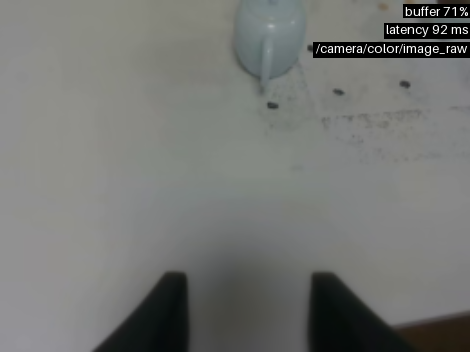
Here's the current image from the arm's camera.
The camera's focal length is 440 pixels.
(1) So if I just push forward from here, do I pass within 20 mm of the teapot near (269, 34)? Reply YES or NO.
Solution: NO
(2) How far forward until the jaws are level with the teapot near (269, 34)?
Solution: 317 mm
